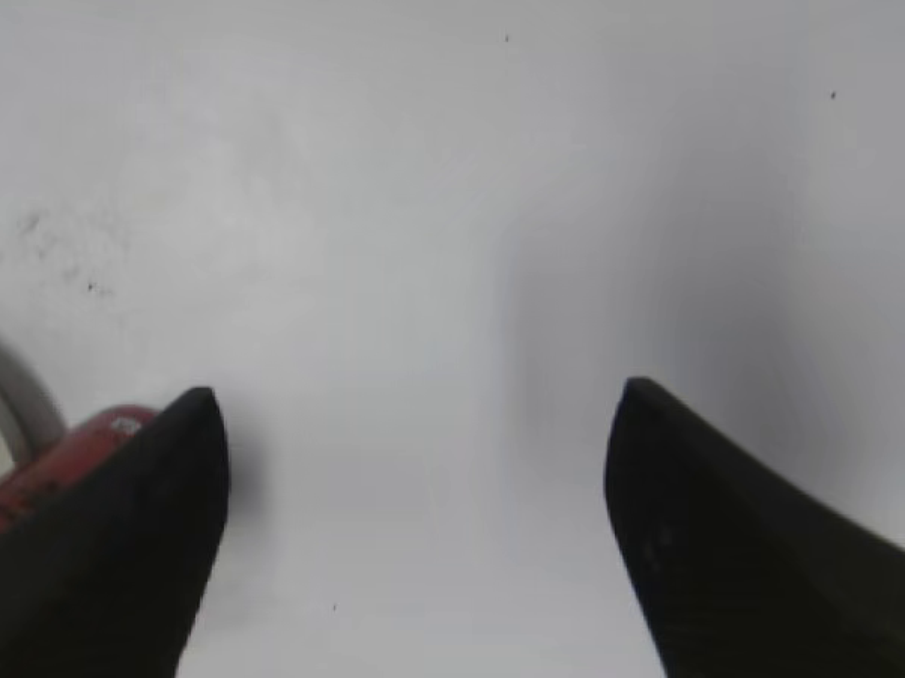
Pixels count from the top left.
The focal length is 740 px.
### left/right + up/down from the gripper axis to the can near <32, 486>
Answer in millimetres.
132 mm to the left, 94 mm down

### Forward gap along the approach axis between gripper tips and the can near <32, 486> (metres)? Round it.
0.11 m

